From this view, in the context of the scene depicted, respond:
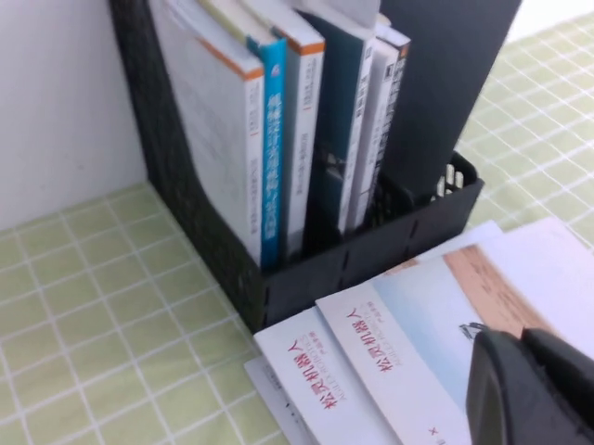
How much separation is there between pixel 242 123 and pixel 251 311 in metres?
0.20

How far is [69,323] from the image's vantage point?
0.53 metres

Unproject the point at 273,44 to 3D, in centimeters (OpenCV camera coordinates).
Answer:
(-1.5, -10.9, 33.5)

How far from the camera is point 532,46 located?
90.1 centimetres

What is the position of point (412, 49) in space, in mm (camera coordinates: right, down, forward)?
(93, -148, 468)

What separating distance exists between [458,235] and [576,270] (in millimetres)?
120

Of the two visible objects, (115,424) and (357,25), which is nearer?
(357,25)

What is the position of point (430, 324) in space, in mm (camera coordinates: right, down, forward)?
(120, 88, 517)

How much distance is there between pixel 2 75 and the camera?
500mm

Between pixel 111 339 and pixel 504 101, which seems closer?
pixel 111 339

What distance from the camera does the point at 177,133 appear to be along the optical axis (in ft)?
1.65

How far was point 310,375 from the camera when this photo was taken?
1.565 feet

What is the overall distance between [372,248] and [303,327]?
96mm

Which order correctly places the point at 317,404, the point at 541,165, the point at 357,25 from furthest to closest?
the point at 541,165
the point at 317,404
the point at 357,25

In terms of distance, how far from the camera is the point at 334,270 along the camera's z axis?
503 millimetres

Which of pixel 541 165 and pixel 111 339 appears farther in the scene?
pixel 541 165

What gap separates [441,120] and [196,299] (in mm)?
289

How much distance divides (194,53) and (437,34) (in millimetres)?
201

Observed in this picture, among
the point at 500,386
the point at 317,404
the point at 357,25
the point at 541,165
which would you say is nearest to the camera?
the point at 500,386

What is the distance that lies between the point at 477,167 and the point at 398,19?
12.05 inches

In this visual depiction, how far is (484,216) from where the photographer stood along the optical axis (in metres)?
0.65

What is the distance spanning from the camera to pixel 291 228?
1.602 ft

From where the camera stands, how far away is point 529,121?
772 mm
